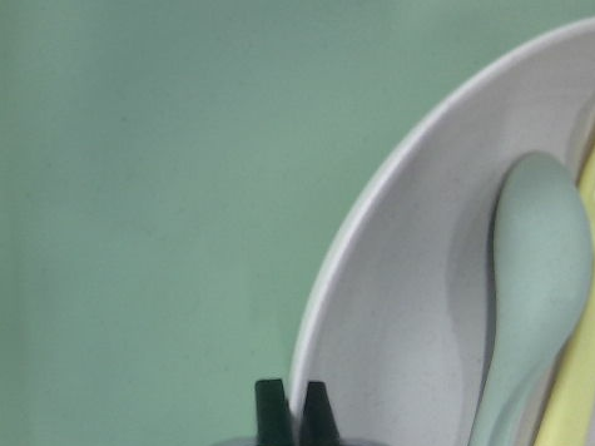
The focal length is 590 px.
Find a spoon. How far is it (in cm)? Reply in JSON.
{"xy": [541, 236], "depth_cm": 16.2}
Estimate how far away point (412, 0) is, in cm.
18.5
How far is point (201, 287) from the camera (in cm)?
18.5
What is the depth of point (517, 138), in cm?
16.1
